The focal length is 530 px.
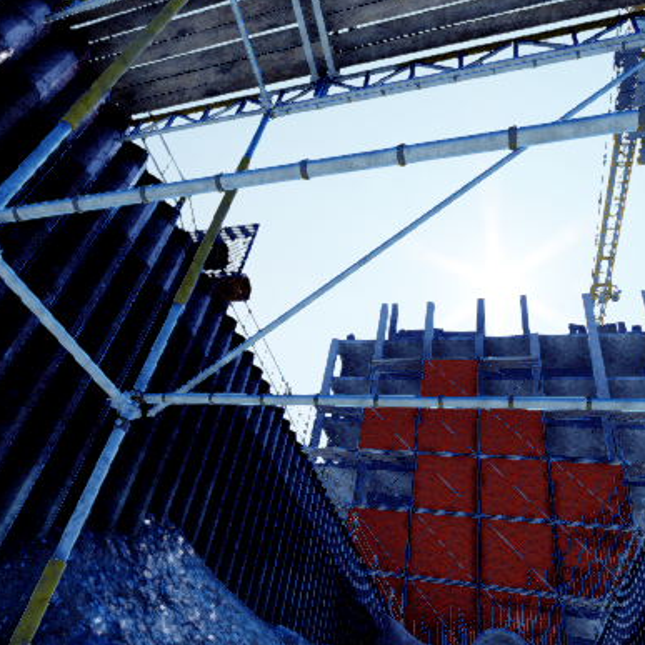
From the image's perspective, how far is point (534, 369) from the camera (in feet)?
133

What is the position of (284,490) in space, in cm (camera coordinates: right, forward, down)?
(-91, 1206, 388)

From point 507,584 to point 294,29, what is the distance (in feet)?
102

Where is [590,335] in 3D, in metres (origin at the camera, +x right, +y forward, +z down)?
(19.82, 41.34, 1.11)

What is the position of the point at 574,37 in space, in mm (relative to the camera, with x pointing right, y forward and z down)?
(2356, 5336, -2683)

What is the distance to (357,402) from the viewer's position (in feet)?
9.96

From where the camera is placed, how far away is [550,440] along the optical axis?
38.7 m

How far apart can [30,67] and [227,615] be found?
718 cm

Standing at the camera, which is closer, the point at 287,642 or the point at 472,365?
the point at 287,642

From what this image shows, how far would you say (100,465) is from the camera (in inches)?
124

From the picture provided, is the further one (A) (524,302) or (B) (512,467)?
(A) (524,302)

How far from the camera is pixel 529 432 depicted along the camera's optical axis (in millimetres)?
35050

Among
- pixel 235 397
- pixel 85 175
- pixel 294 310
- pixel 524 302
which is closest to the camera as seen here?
pixel 235 397

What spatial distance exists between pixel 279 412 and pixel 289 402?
883 cm

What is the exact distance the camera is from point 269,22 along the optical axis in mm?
5941

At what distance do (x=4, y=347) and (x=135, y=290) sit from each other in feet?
7.19

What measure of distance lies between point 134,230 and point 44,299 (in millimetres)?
1876

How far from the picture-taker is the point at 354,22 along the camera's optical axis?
19.1 ft

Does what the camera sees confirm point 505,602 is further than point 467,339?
No

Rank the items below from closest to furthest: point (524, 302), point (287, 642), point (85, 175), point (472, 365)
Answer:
point (85, 175), point (287, 642), point (472, 365), point (524, 302)

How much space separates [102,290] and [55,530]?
2807 millimetres

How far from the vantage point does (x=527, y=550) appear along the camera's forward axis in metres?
30.3

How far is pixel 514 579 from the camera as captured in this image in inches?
1158
